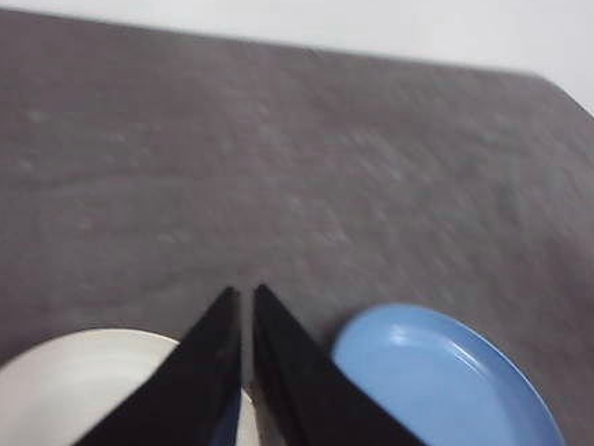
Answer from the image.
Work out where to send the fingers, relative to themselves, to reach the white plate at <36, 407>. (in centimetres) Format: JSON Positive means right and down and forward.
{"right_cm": -13.4, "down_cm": 21.4, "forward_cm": 20.7}
